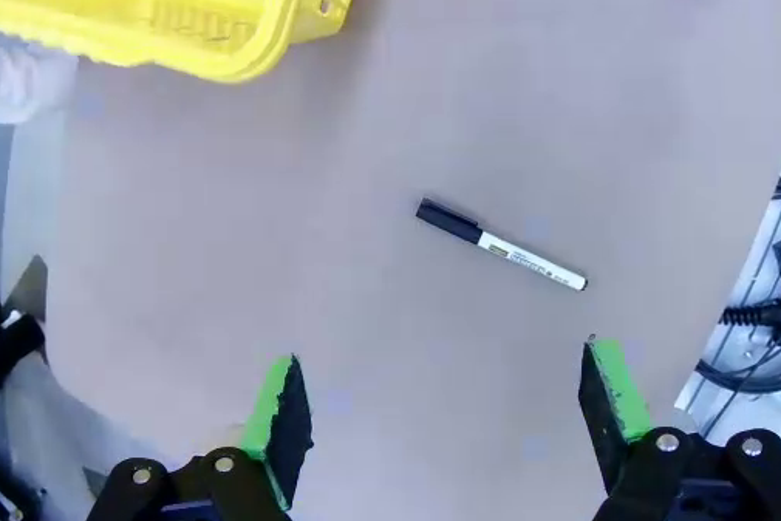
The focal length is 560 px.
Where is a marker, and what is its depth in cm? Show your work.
Pixel: (432, 214)
Edge pixels: (419, 206), (585, 286)
Size in pixels = √((585 - 419)² + (286 - 206)²) = 184 px
Real size ≈ 13.8 cm
Distance = focal length · real size / size in pixels = 560 · 13.8 / 184 = 42.0 cm
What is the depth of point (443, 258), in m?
0.420
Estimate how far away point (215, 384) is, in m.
0.473
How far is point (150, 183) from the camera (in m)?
0.446
